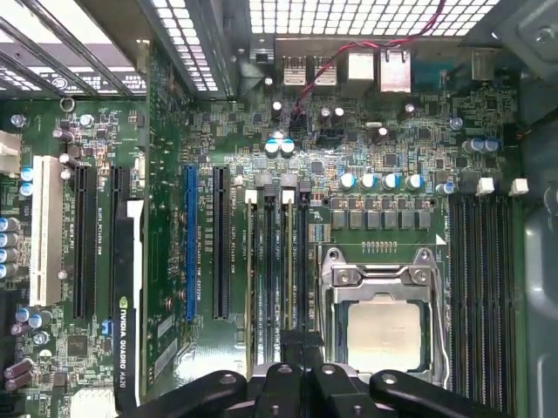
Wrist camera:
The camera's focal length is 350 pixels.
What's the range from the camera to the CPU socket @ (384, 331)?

About 8 in.

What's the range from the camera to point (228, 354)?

About 8 in.

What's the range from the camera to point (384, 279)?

About 8 in.

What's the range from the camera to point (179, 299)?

About 7 in.

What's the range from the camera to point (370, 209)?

About 8 in.

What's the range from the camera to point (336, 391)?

About 4 in.

